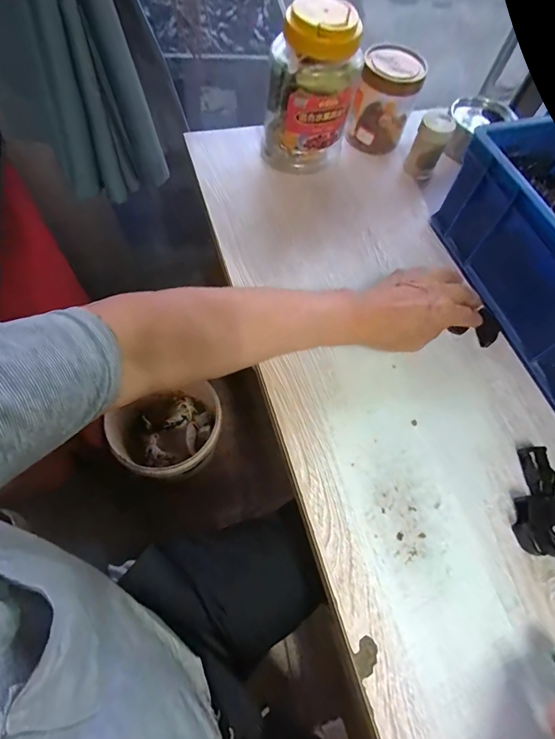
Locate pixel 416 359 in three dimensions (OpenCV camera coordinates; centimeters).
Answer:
(15.7, -1.1, 43.8)

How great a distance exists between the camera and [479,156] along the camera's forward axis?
421mm

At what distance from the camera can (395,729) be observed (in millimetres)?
294

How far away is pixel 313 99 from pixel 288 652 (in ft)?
3.66

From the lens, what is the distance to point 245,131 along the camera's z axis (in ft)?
1.88

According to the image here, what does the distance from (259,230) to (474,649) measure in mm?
490

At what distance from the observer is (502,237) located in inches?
17.38

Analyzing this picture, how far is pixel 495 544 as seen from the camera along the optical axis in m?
0.36

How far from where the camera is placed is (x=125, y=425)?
1.11 m

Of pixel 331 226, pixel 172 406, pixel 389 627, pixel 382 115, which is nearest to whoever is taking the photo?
pixel 389 627

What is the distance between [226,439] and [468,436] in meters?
0.81

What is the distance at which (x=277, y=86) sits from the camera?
18.57 inches

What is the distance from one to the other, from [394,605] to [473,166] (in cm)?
45.9

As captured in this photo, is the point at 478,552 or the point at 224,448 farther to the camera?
the point at 224,448

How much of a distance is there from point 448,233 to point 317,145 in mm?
210

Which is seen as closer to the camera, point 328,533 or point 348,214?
point 328,533

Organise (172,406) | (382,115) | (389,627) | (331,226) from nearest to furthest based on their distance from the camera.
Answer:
(389,627), (331,226), (382,115), (172,406)

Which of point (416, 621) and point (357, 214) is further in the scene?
point (357, 214)

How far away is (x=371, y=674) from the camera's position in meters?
0.31

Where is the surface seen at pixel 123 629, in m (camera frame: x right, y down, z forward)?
(-0.132, 0.222, 0.332)

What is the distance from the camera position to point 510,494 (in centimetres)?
37.8

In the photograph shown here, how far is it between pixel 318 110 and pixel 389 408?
37.0cm

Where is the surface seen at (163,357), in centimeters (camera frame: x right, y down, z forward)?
(-9.0, -1.0, 30.5)
